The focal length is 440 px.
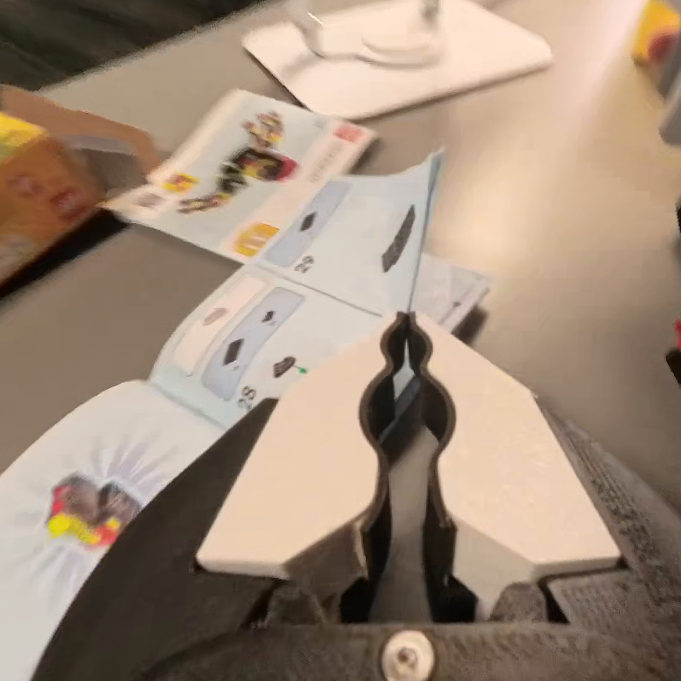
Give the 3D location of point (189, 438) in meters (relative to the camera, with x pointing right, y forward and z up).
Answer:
(-0.052, 0.167, -0.036)

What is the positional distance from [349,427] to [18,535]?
134mm

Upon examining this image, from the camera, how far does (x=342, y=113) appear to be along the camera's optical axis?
0.33 meters

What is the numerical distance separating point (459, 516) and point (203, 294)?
19.5cm

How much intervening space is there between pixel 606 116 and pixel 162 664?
39.5cm

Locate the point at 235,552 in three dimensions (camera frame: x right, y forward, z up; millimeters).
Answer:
(-15, 67, -32)

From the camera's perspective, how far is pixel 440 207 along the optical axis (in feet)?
0.86

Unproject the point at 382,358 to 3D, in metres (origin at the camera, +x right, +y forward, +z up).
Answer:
(0.011, 0.109, -0.005)

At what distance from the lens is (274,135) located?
300 millimetres

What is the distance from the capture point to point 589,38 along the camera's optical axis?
0.39 meters

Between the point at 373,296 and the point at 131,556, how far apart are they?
0.15m

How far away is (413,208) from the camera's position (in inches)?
8.69

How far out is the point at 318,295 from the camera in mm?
210

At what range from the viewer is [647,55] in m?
0.35

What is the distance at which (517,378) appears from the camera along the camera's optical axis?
18.7 centimetres

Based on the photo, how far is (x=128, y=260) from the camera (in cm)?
25.5
